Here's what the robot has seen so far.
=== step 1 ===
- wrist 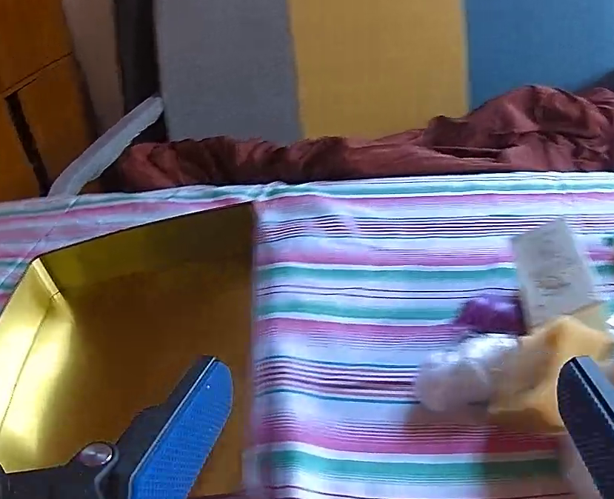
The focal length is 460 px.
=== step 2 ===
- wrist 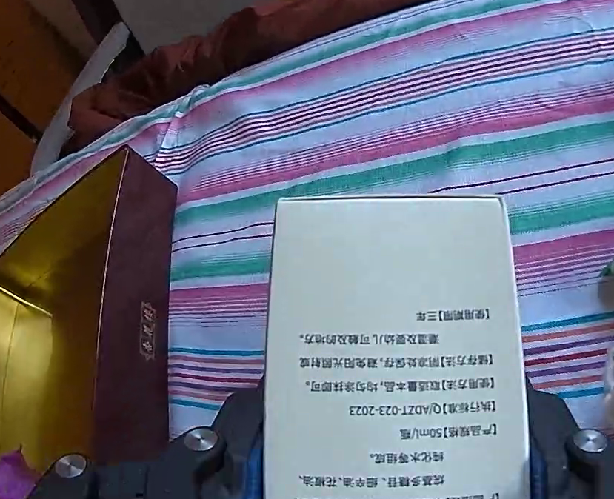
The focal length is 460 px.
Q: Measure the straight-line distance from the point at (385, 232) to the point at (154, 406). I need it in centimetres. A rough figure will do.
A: 19 centimetres
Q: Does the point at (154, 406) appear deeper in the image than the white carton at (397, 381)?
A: yes
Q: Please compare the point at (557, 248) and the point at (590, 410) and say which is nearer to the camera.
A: the point at (590, 410)
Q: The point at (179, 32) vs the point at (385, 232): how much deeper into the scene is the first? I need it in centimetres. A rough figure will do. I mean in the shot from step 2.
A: 83 centimetres
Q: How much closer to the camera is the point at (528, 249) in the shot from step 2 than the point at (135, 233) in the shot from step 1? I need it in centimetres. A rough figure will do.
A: 26 centimetres
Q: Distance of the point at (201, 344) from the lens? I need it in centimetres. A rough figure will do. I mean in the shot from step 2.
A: 25 centimetres
